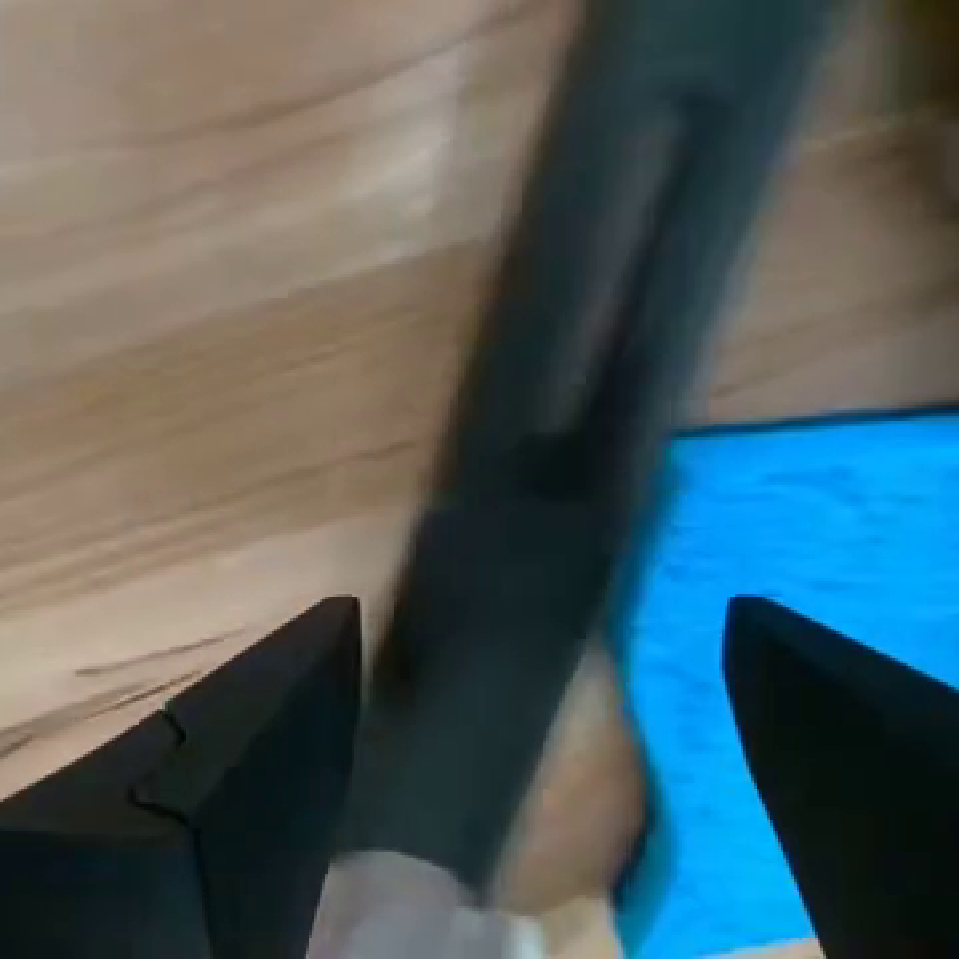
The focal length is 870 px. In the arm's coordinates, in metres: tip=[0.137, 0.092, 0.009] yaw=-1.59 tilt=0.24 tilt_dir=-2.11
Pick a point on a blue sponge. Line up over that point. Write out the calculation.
Blue sponge: at (851, 518)
Where the gripper would land: (508, 528)
Error right in the picture ≈ 0.060 m
Error up in the picture ≈ -0.005 m
Picture right, in the arm's axes = (cos(yaw), sin(yaw)) = (cos(-1.59), sin(-1.59)) = (-0.019, -1.000)
Picture up, in the arm's axes = (-sin(yaw), cos(yaw)) = (1.000, -0.019)
Move = error right · picture right + error up · picture up = 0.060 · (-0.019, -1.000) + (-0.005) · (1.000, -0.019) = (-0.006, -0.060) m
New position = tip + move = (0.137, 0.092) + (-0.006, -0.060) = (0.131, 0.032) m
Length of the move = √((-0.006)² + (-0.060)²) = 0.060 m
Lined up already (within 0.02 m)? 0.060 ≥ 0.02, so no
